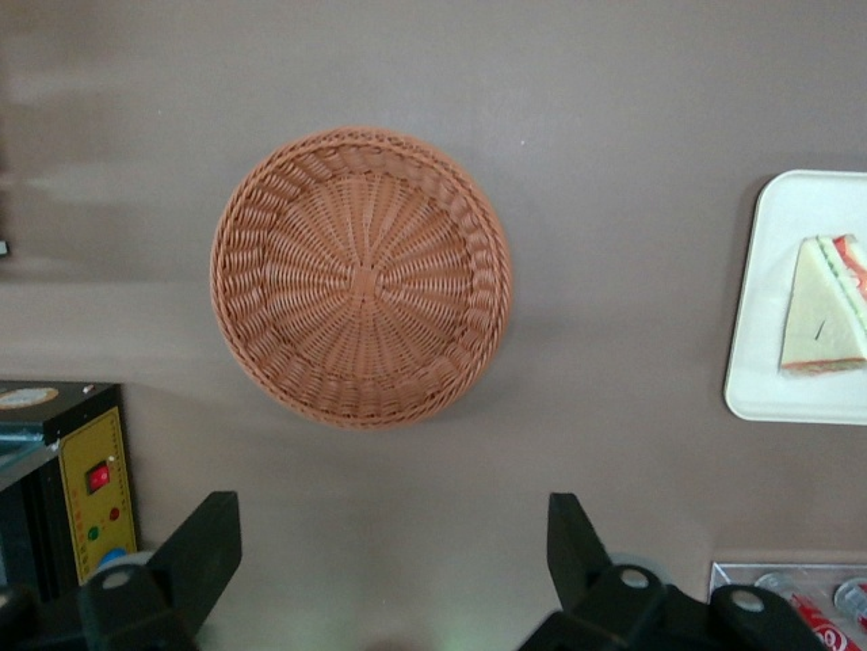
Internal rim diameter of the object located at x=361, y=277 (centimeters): 27.5 centimetres
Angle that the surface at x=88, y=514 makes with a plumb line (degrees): 1°
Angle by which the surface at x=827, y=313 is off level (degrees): 88°
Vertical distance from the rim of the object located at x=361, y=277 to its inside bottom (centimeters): 4.4 centimetres
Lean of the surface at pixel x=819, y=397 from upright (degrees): 88°
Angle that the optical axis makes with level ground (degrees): 78°
